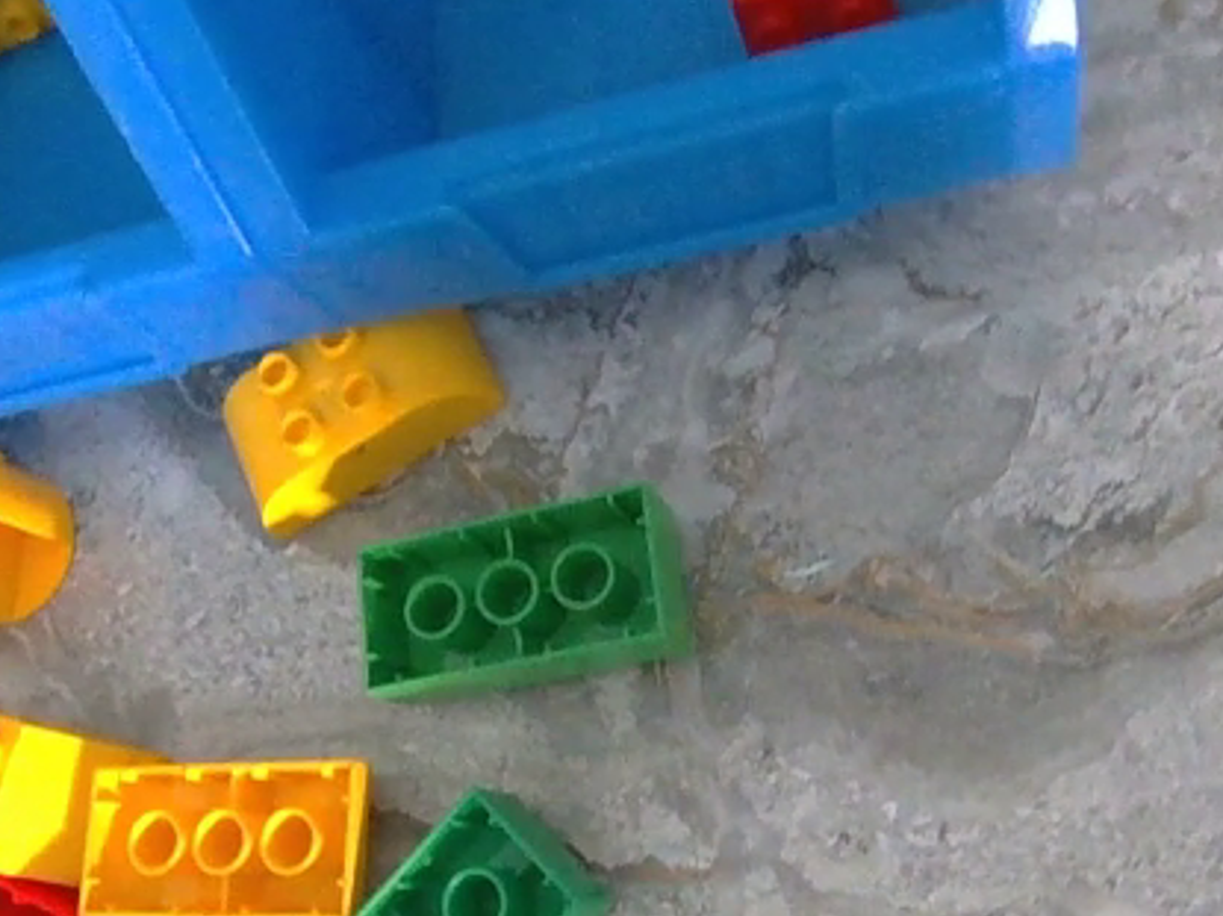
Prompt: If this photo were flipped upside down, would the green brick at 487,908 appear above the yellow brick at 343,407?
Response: yes

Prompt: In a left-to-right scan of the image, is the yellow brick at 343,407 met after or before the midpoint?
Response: before

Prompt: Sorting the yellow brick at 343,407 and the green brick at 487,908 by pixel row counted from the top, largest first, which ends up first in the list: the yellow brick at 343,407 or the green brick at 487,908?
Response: the green brick

